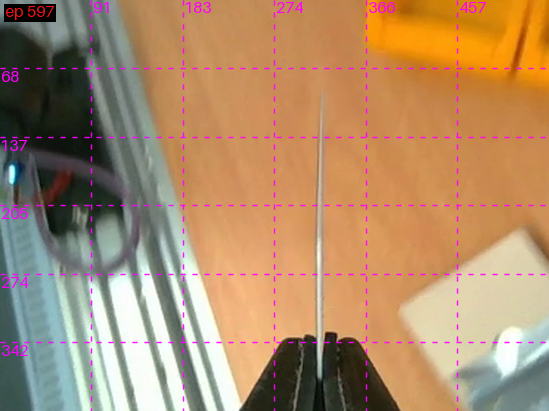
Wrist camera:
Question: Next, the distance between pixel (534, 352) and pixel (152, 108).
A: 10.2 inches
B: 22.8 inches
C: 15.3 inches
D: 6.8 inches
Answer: C

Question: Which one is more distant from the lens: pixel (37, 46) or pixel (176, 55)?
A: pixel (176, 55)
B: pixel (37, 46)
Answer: A

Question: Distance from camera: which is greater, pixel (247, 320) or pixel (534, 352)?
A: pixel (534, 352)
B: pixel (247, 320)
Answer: B

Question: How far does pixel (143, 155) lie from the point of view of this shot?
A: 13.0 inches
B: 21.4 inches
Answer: B

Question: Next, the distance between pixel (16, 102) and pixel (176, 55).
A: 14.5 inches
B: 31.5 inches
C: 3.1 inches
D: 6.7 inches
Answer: D

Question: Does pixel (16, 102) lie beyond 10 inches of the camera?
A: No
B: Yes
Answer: B

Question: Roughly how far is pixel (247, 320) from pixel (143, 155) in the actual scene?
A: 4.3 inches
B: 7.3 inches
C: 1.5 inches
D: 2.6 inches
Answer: B

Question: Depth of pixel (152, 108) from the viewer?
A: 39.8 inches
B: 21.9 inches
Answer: B

